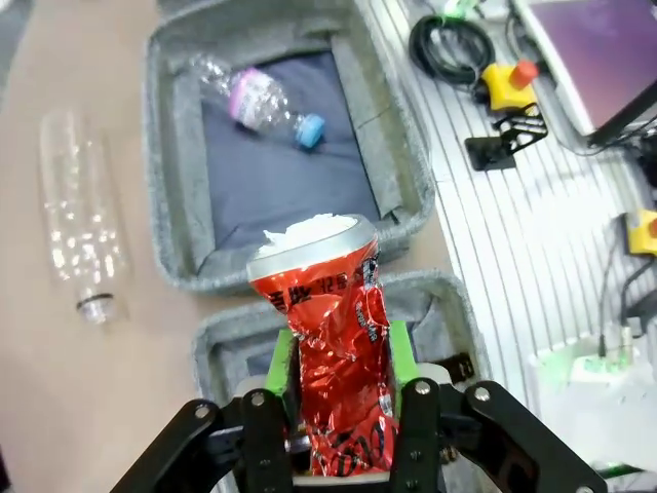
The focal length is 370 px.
Prompt: dist the red can @ <334, 340> to the spot at <29, 138>, in inches? Just the number.
Response: 20.7

Prompt: If I'm looking through this camera, how far away is the red can @ <334, 340>, in inches? Just the number.
Response: 5.3

Prompt: How much is the distance from the spot at <285, 282> to the spot at <639, 164>, in inches? Just the number.
Response: 31.7

